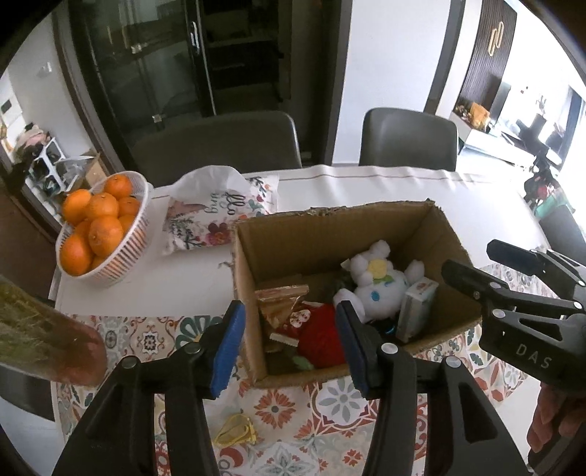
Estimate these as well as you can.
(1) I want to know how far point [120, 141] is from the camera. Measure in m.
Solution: Around 1.078 meters.
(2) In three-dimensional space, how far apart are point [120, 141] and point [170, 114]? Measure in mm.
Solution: Around 435 millimeters.
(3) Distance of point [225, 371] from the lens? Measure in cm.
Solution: Around 8.1 centimeters.
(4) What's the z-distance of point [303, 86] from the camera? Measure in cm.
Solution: Around 115.8 centimeters.
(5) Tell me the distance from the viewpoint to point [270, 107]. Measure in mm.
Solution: Around 1810 millimeters.
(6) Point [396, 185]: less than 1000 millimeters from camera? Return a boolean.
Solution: True
